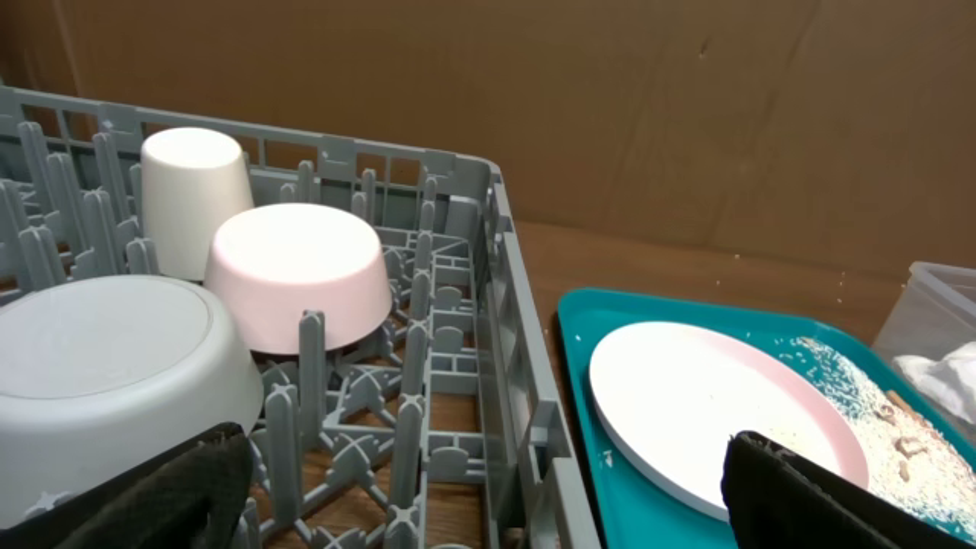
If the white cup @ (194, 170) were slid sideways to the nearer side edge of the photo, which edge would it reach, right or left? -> left
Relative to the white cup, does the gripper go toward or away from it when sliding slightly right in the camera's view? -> away from
